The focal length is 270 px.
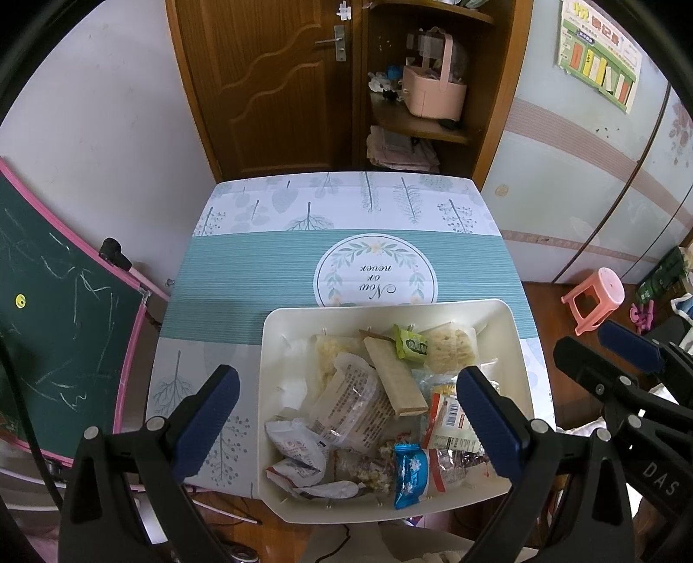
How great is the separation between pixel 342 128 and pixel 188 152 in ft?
2.703

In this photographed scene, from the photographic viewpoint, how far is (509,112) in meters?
0.499

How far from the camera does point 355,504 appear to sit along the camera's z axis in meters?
0.241

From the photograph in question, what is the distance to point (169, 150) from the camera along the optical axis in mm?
925

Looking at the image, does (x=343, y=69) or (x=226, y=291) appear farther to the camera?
(x=343, y=69)

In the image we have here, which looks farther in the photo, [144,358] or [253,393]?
[144,358]

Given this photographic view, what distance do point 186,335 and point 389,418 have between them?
1.113 ft

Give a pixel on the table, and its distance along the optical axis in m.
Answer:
(260, 260), 0.461 m

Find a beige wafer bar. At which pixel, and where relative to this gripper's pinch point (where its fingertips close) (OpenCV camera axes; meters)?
(392, 374), offset (0.055, 0.059, 0.165)

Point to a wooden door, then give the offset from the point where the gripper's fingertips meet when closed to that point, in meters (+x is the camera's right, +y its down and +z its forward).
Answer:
[268, 86], offset (-0.366, -1.032, 0.827)

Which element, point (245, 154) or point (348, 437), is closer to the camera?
point (348, 437)

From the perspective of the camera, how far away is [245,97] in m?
0.993

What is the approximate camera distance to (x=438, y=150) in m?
0.948

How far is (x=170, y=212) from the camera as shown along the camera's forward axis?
41.05 inches

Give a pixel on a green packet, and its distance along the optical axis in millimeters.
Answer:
(409, 344), 333 millimeters

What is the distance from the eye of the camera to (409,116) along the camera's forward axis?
71.5 cm

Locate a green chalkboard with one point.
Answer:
(52, 312)

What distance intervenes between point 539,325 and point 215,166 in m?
2.020

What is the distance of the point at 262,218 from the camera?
518 millimetres

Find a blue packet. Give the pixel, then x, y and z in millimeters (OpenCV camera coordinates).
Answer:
[409, 474], at (69, 194, 233)

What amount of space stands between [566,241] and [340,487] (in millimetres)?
1315

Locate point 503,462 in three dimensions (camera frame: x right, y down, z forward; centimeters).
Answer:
(5.1, 5.4, 6.1)

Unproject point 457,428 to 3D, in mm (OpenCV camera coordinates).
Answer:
(129, 154, 258)
